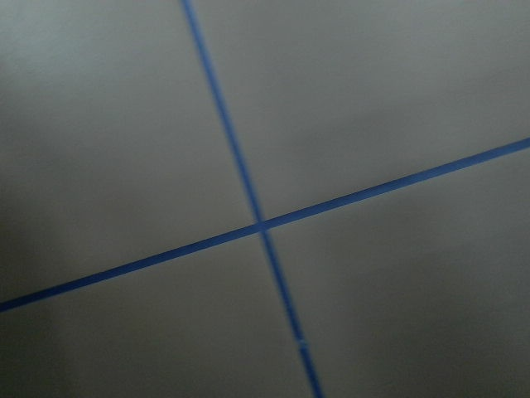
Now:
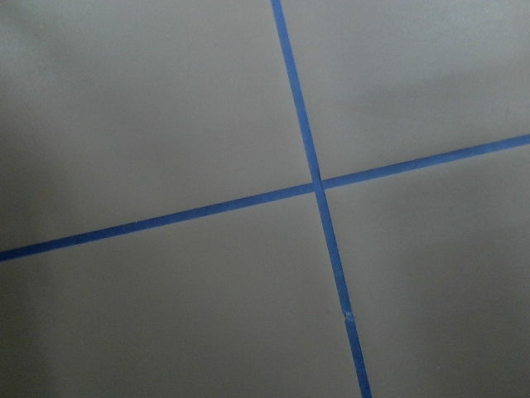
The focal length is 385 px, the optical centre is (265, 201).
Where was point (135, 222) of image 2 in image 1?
[102, 272]
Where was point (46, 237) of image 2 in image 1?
[28, 291]
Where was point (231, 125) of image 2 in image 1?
[179, 177]
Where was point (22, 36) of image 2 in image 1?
out of view
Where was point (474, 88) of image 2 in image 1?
[401, 121]
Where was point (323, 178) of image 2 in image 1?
[265, 219]
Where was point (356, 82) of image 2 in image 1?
[289, 127]
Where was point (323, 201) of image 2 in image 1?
[267, 239]
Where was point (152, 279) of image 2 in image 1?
[122, 321]
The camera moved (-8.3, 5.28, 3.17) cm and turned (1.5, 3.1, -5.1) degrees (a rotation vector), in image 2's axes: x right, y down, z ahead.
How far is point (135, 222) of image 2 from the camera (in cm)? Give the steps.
Same point in image 1: (102, 272)
Lens distortion: small
With the camera's turn undone = (102, 272) rotated by (-1.5, -3.1, 5.1) degrees = (70, 268)
Parallax in x = 70 - 135 = -65 px
Pixels from centre = 70 - 265 = -195 px
Depth = (focal length × move right - pixels from centre × move ahead) / parallax = (385 × (-8.3) - (-195) × 3.17) / (-65) = (-3195.5 - (-618.15)) / (-65) = -2577.35 / (-65) = 39.7 cm
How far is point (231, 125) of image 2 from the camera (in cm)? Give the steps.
Same point in image 1: (179, 177)
Lens distortion: small
With the camera's turn undone = (179, 177) rotated by (-1.5, -3.1, 5.1) degrees = (159, 178)
Parallax in x = 159 - 231 = -72 px
Pixels from centre = 159 - 265 = -106 px
Depth = (focal length × move right - pixels from centre × move ahead) / parallax = (385 × (-8.3) - (-106) × 3.17) / (-72) = (-3195.5 - (-336.02)) / (-72) = -2859.48 / (-72) = 39.7 cm
